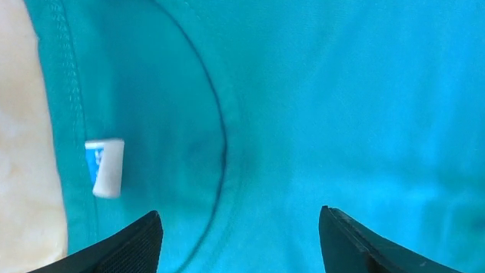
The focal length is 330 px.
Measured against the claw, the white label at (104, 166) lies left.
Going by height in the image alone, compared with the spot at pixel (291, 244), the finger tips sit higher.
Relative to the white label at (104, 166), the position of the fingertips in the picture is lower.
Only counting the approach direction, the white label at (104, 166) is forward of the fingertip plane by 0.5 in.
